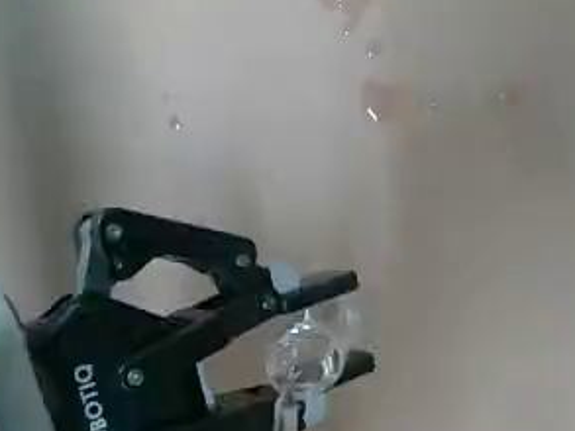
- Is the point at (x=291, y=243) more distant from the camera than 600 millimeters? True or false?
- false
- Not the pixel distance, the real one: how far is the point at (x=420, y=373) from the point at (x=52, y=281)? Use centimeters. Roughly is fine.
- ~26 centimeters
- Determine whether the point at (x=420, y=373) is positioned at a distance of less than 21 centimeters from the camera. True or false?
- false
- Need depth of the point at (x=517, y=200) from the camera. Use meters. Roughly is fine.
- ~0.40 meters
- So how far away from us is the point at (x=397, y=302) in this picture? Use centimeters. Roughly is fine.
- ~43 centimeters
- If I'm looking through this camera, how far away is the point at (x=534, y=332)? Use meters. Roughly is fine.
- ~0.40 meters
